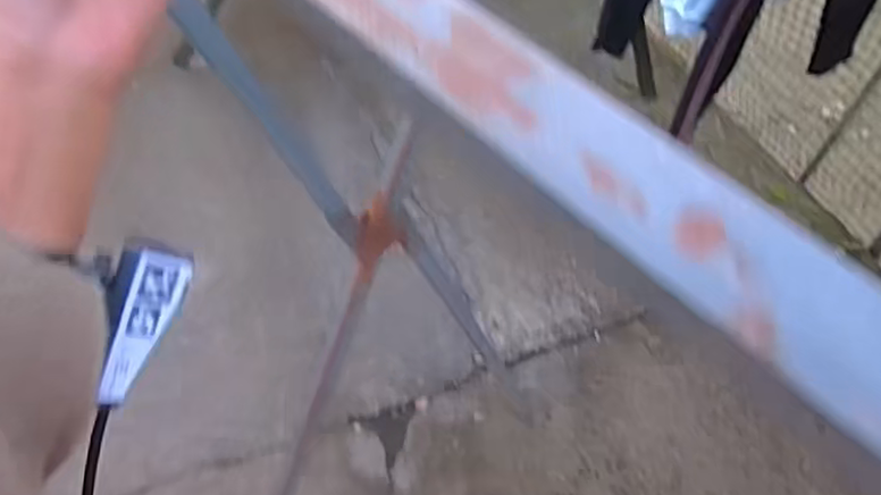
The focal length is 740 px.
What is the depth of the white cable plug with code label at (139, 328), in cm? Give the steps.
Edge pixels: (166, 244), (97, 403)
True size ≈ 7.2 cm
Size in pixels = √((166 − 97)² + (403 − 244)²) = 173 px
Distance = focal length × true size / size in pixels = 740 × 7.2 / 173 = 30.8 cm
